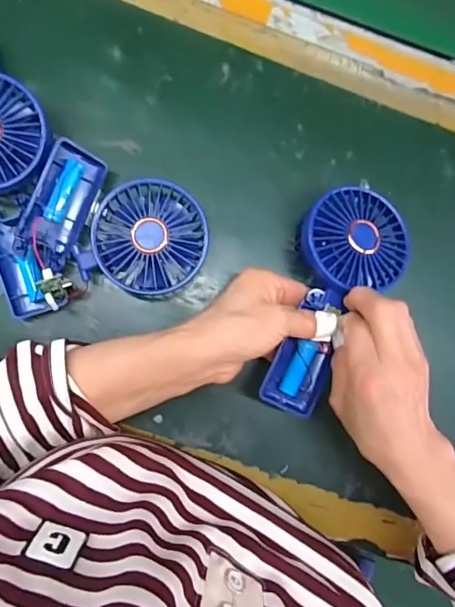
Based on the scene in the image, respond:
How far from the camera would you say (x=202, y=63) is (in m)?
0.410

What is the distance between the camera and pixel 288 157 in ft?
1.364

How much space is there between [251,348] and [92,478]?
0.123 metres

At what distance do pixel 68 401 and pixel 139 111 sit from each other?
24.6 centimetres

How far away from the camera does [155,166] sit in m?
0.406

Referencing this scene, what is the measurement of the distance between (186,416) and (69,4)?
35.8 centimetres

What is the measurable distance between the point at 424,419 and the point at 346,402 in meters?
0.057

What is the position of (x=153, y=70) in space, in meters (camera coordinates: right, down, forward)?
(-0.063, -0.196, 0.405)

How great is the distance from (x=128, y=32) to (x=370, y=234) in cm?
26.2

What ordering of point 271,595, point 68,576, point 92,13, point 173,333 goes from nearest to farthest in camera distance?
point 68,576, point 271,595, point 173,333, point 92,13

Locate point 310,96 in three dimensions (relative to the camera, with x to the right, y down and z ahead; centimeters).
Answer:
(7.2, -17.9, 41.6)

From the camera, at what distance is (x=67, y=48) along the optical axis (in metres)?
0.396

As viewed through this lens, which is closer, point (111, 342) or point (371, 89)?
point (111, 342)

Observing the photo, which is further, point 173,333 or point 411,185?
point 411,185

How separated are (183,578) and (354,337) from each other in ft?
0.596

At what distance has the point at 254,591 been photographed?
0.835 feet

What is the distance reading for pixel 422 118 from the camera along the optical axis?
430mm

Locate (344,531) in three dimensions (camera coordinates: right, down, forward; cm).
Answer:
(10.1, 19.7, 41.6)

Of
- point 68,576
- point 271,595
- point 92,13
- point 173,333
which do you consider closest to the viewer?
point 68,576

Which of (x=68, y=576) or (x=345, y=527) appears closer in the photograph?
(x=68, y=576)

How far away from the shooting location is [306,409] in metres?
0.374

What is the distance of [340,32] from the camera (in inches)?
16.83

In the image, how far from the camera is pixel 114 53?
15.77 inches
